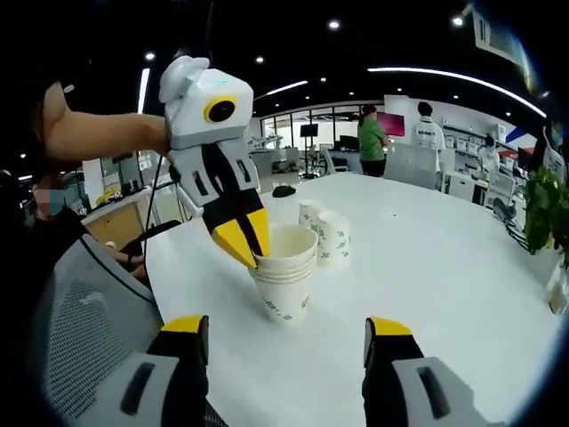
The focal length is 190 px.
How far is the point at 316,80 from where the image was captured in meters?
3.291

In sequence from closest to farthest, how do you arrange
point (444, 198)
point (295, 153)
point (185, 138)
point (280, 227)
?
point (185, 138) < point (280, 227) < point (444, 198) < point (295, 153)

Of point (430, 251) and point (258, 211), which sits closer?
point (258, 211)

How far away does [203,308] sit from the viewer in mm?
241

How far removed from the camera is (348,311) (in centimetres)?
22.5

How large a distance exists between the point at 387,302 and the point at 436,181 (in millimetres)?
1462

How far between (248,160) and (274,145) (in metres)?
5.675

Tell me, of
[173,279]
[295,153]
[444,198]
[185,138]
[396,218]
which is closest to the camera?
[185,138]

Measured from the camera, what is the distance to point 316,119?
16.272 feet

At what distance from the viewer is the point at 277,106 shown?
5.054 m

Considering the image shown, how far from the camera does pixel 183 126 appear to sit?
0.122 metres

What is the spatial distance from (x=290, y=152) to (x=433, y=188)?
4557 mm

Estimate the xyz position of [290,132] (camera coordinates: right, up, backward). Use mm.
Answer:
(172, 2954, -5303)

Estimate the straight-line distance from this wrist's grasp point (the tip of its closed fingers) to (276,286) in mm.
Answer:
50

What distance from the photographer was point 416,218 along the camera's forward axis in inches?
18.95

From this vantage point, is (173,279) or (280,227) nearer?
(280,227)

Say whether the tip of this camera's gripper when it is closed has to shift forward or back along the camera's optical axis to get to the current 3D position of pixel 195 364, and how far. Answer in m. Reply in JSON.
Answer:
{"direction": "back", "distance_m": 0.070}

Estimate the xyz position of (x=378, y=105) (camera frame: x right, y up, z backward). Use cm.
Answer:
(262.9, 345.8, -397.2)

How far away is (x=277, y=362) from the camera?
167 mm

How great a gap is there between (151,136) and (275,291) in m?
0.225

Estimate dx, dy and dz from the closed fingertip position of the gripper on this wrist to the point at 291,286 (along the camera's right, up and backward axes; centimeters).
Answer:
(-0.5, 0.0, -4.7)

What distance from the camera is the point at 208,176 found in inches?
6.39

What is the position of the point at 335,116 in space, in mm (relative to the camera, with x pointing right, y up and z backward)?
(1503, 3291, -4715)

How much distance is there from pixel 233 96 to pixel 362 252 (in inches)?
13.31

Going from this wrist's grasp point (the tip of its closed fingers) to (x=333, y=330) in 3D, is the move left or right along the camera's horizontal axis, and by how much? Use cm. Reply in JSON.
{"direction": "right", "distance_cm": 4.9}

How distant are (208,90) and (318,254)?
0.283 meters

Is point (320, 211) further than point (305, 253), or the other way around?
point (320, 211)
